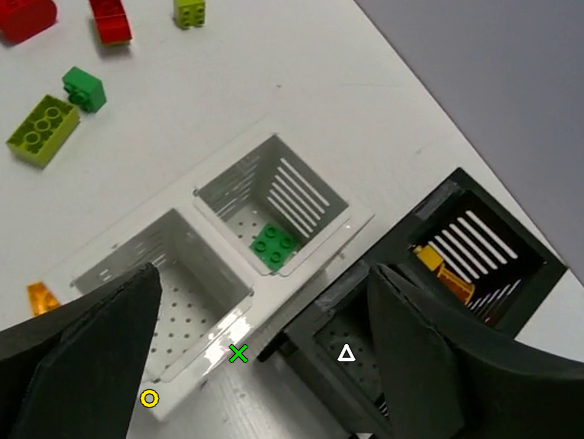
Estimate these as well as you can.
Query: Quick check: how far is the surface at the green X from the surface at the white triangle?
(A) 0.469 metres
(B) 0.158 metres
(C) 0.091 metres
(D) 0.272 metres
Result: (C) 0.091 metres
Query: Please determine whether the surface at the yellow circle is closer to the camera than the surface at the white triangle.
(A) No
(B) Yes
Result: (B) Yes
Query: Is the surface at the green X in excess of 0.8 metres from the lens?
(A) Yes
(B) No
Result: (B) No
